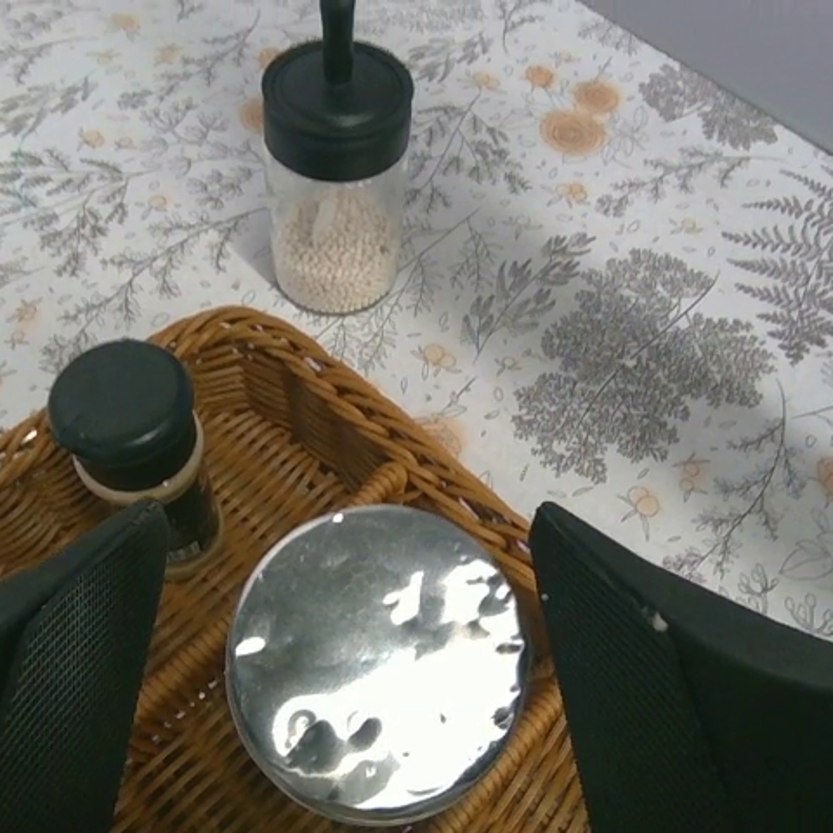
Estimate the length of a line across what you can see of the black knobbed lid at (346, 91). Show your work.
Real size ≈ 6.0 cm
Endpoints: (262, 91), (413, 91)
Apparent size = 413 - 262 = 151 px
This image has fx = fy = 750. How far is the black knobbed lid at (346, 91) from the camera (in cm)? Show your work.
Distance = focal length * real size / apparent size = 750 * 6.0 / 151 = 29.8 cm
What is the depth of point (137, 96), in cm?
45.5
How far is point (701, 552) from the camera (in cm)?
31.9
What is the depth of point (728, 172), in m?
0.442
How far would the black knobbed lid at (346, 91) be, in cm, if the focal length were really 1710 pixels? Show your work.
Distance = focal length * real size / apparent size = 1710 * 6.0 / 151 = 67.9 cm
